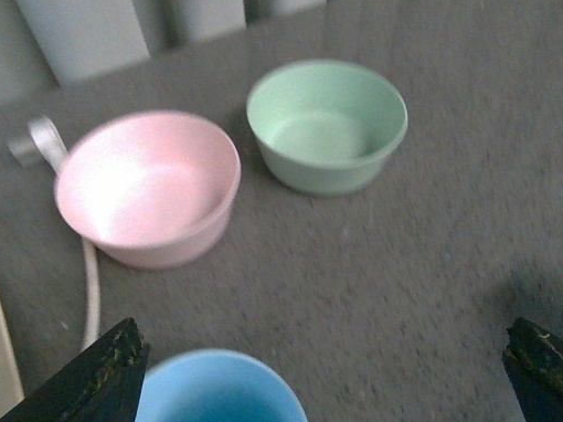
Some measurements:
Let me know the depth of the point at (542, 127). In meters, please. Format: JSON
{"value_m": 0.398}
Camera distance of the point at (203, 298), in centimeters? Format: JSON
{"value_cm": 28.5}
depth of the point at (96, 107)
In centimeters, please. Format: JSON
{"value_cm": 41.1}
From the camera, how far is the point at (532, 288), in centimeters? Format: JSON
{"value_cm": 29.1}
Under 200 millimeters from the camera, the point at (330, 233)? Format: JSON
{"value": false}
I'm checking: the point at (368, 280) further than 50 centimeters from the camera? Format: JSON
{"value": false}
